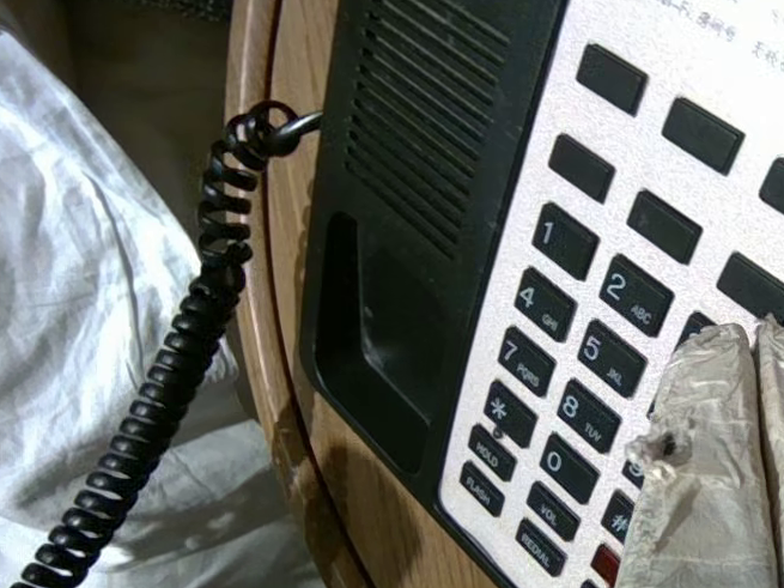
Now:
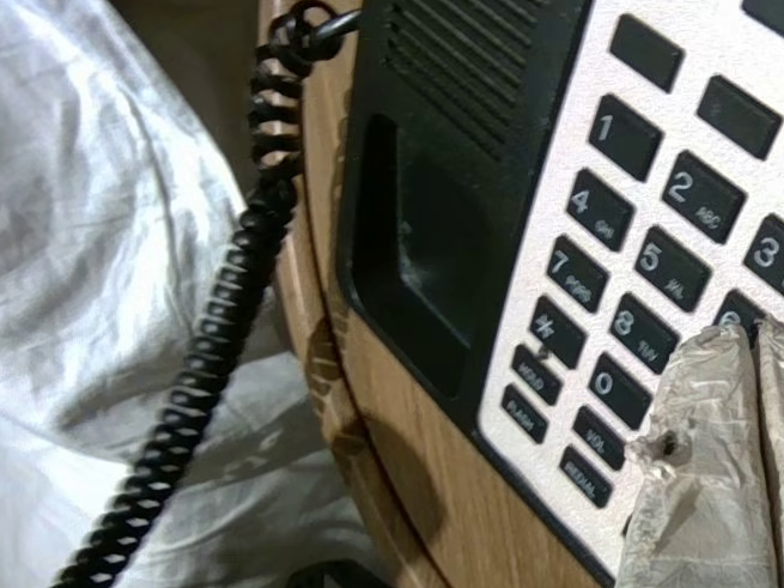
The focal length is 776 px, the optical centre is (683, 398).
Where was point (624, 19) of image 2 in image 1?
[561, 138]
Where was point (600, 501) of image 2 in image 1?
[554, 570]
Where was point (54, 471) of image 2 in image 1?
[8, 546]
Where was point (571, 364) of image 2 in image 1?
[524, 443]
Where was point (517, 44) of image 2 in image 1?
[466, 156]
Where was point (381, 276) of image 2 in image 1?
[344, 357]
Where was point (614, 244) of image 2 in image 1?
[559, 336]
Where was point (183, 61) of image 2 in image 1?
[149, 146]
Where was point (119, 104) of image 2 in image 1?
[84, 188]
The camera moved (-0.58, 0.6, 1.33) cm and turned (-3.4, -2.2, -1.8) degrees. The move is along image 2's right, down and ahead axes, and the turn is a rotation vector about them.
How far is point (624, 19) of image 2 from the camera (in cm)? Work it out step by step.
Match in image 1: (561, 138)
Lens distortion: small
With the camera's turn undone = (561, 138) rotated by (3.4, 2.2, 1.8) degrees = (598, 84)
Shift in y = 84 - 19 = 65 px
Pixels from centre = 84 - 398 = -314 px
Depth = (focal length * move down - pixels from centre * move ahead) / shift = (776 * 0.6 - (-314) * 1.33) / 65 = (465.6 - (-417.62)) / 65 = 883.22 / 65 = 13.6 cm
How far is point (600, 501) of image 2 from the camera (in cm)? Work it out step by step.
Match in image 1: (554, 570)
Lens distortion: small
With the camera's turn undone = (554, 570) rotated by (3.4, 2.2, 1.8) degrees = (581, 518)
Shift in x = 581 - 600 = -19 px
Pixels from centre = 581 - 683 = -102 px
Depth = (focal length * move right - pixels from centre * move ahead) / shift = (776 * (-0.58) - (-102) * 1.33) / (-19) = (-450.08 - (-135.66)) / (-19) = -314.42 / (-19) = 16.5 cm
